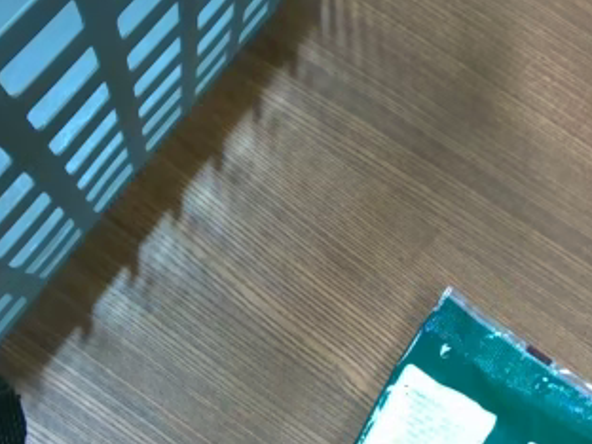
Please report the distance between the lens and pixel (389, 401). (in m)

0.312 m

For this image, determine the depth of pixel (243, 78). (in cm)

36.8 cm

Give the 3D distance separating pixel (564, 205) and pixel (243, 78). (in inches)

8.1 in

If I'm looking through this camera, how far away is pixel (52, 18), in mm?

153 mm

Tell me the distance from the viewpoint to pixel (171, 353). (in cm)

32.4 cm

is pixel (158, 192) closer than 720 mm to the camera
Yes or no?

yes

